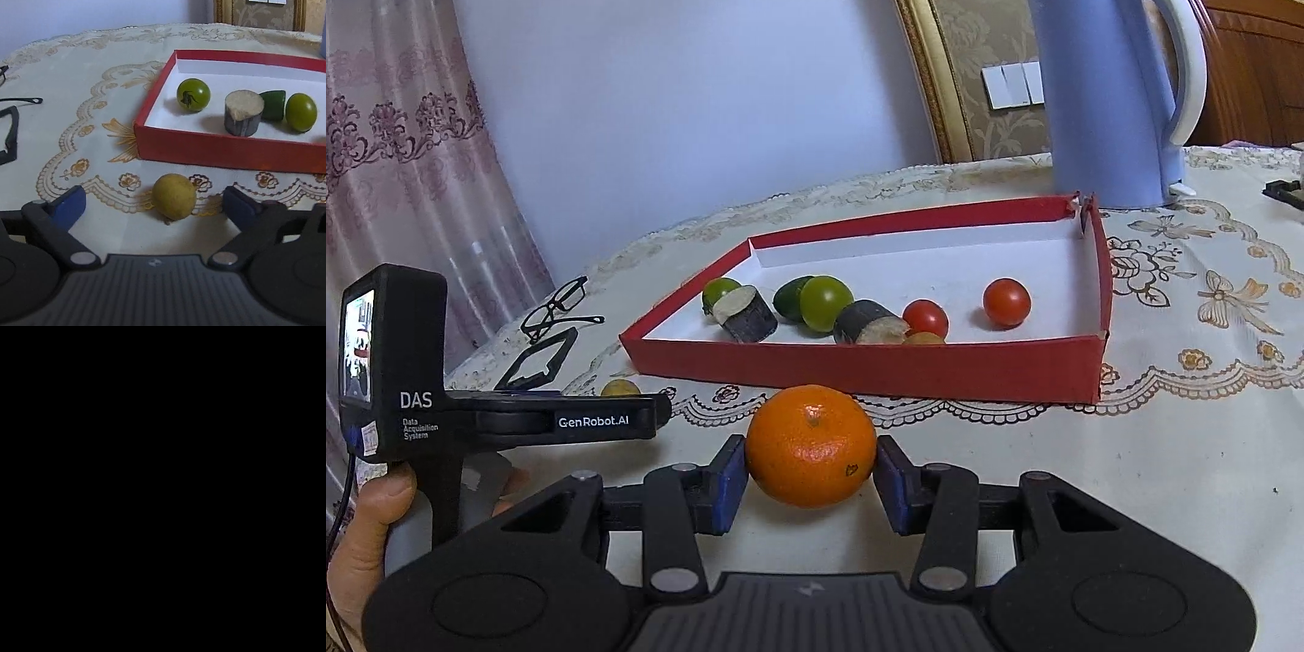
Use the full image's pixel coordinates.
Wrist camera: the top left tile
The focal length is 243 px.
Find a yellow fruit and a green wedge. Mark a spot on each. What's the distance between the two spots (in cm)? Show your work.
Yellow fruit: at (173, 196), depth ~ 14.1 cm
Green wedge: at (273, 105), depth ~ 21.0 cm
Gap in the image plane ~ 12.0 cm
Depth gap = 21.0 - 14.1 = 6.9 cm
Straight-line distance = sqrt(gap in the image plane**2 + depth gap**2) = sqrt(12.0**2 + 6.9**2) = 13.8 cm
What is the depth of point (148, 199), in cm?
16.6
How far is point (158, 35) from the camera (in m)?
0.523
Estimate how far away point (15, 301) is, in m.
0.039
